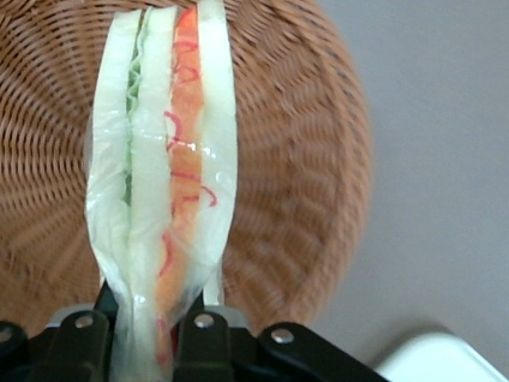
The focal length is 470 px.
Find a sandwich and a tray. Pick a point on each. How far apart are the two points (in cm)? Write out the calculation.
Sandwich: pixel (166, 190), depth ≈ 13.8 cm
Tray: pixel (454, 377), depth ≈ 34.7 cm
Gap in the image plane ≈ 26.3 cm
Depth gap = 34.7 - 13.8 = 20.9 cm
Straight-line distance = sqrt(gap in the image plane^2 + depth gap^2) = sqrt(26.3^2 + 20.9^2) = 33.6 cm
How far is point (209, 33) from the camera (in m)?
0.172
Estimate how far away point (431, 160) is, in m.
0.317
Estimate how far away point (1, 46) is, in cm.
29.5
